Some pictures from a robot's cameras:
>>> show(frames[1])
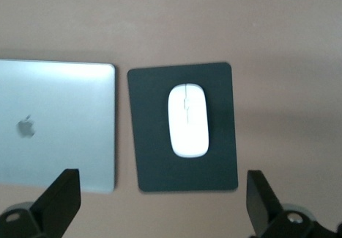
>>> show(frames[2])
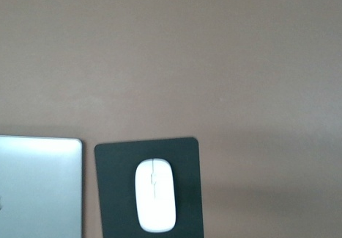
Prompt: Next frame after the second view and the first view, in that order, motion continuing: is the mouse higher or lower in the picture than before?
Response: higher

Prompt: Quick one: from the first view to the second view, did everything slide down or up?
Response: down

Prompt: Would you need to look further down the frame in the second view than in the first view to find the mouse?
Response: yes

